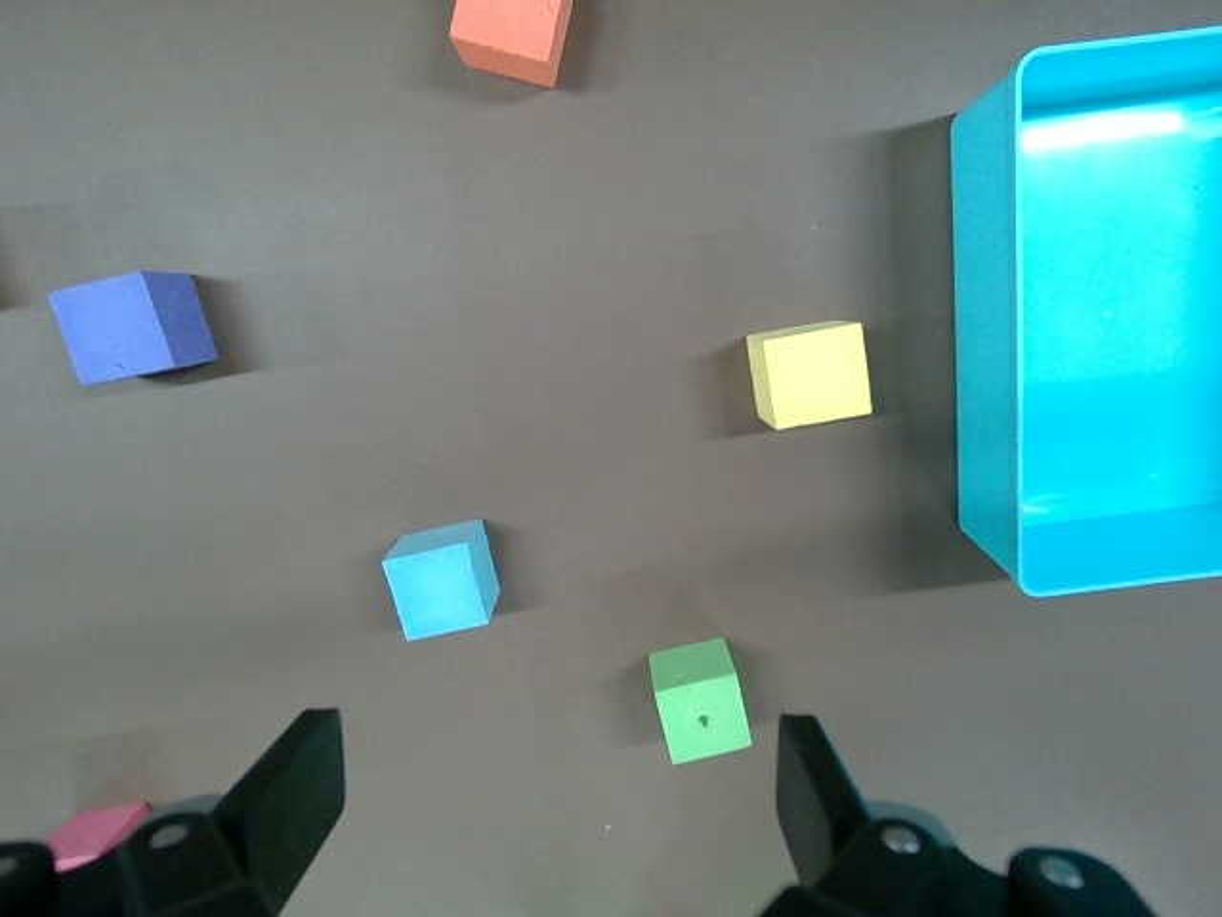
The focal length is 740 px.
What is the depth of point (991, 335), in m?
0.471
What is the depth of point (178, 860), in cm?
10.0
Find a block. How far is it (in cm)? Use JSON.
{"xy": [128, 325], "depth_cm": 46.2}
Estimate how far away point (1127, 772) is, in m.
0.613
